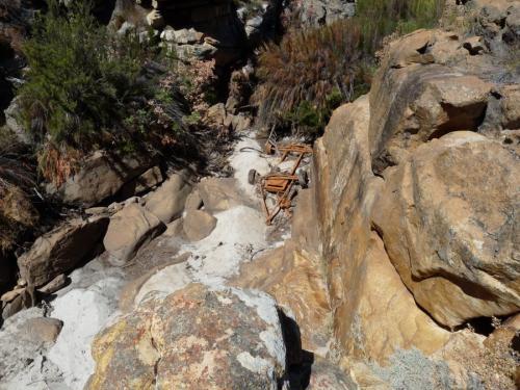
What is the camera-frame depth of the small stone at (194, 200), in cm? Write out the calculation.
Edge pixels: (193, 189), (193, 209)
True size across the line of sight ~ 28.3 cm
Size in pixels = 209 - 189 = 20 px
Focal length ~ 410 px
Depth = focal length * true size / size in pixels = 410 * 28.3 / 20 = 580.1 cm
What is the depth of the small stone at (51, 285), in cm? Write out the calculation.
Edge pixels: (41, 293), (67, 276)
True size across the line of sight ~ 37.4 cm
Size in pixels = sqrt((67 - 41)**2 + (293 - 276)**2) = 31 px
Depth = focal length * true size / size in pixels = 410 * 37.4 / 31 = 494.6 cm
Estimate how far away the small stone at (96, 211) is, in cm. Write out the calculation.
Edge pixels: (84, 212), (108, 210)
True size across the line of sight ~ 31.2 cm
Size in pixels = sqrt((108 - 84)**2 + (212 - 210)**2) = 24 px
Depth = focal length * true size / size in pixels = 410 * 31.2 / 24 = 533.0 cm
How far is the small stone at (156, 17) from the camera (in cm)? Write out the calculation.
Edge pixels: (155, 9), (155, 28)
True size across the line of sight ~ 31.8 cm
Size in pixels = 28 - 9 = 19 px
Depth = focal length * true size / size in pixels = 410 * 31.8 / 19 = 686.2 cm
